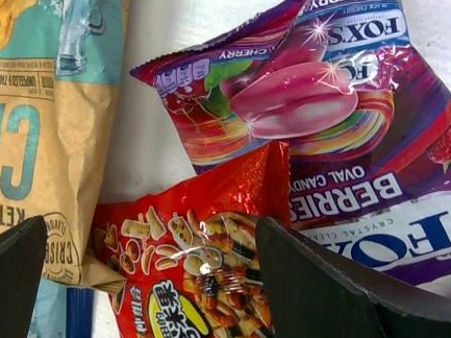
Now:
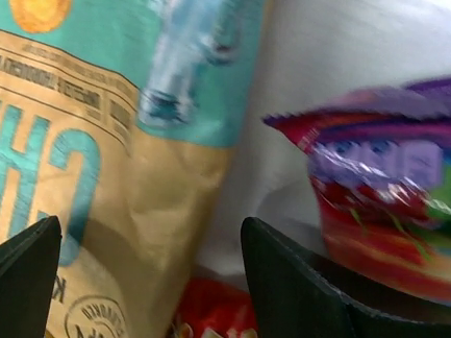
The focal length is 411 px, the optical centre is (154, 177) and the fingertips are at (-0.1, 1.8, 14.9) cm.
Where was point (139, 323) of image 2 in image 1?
[74, 214]
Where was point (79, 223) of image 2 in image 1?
[30, 166]
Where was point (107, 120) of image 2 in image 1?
[41, 91]
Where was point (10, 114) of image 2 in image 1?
out of view
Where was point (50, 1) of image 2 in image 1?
[0, 31]
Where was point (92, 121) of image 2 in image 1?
[32, 96]
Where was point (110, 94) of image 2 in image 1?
[41, 73]
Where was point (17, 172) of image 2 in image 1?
out of view
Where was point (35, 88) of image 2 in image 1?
out of view
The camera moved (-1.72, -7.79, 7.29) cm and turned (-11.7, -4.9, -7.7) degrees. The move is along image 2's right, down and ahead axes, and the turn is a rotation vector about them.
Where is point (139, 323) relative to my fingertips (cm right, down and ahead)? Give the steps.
In image 1: (74, 214)
Lens distortion: small
With the camera's turn undone = (74, 214) rotated by (11.7, 4.9, 7.7) degrees = (111, 121)
Shift in y = 121 - 323 = -202 px
Pixels from centre = 121 - 177 = -56 px
Depth = (focal length × move down - pixels from centre × move ahead) / shift = (411 × (-7.79) - (-56) × 7.29) / (-202) = (-3201.69 - (-408.24)) / (-202) = -2793.45 / (-202) = 13.8 cm
Right of the camera = (x - centre x) × depth / focal length = (139 - 154) × 13.8 / 411 = -0.5 cm
Down from the camera = (y - centre y) × depth / focal length = (323 - 177) × 13.8 / 411 = 4.9 cm
From the fingertips = (right, down, depth) - fingertips = (-0.5, 4.9, 13.8) - (-0.1, 1.8, 14.9) = (-0.4, 3.1, -1.1) cm
Would closing now pinch that exact spot? maybe
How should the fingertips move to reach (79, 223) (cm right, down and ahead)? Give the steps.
In image 1: (30, 166)
Lens distortion: small
With the camera's turn undone = (30, 166) rotated by (11.7, 4.9, 7.7) degrees = (73, 67)
Shift in y = 67 - 223 = -156 px
Pixels from centre = 67 - 177 = -110 px
Depth = (focal length × move down - pixels from centre × move ahead) / shift = (411 × (-7.79) - (-110) × 7.29) / (-156) = (-3201.69 - (-801.9)) / (-156) = -2399.79 / (-156) = 15.4 cm
Right of the camera = (x - centre x) × depth / focal length = (79 - 154) × 15.4 / 411 = -2.8 cm
Down from the camera = (y - centre y) × depth / focal length = (223 - 177) × 15.4 / 411 = 1.7 cm
From the fingertips = (right, down, depth) - fingertips = (-2.8, 1.7, 15.4) - (-0.1, 1.8, 14.9) = (-2.7, -0.1, 0.5) cm
Would closing now pinch that exact spot? maybe
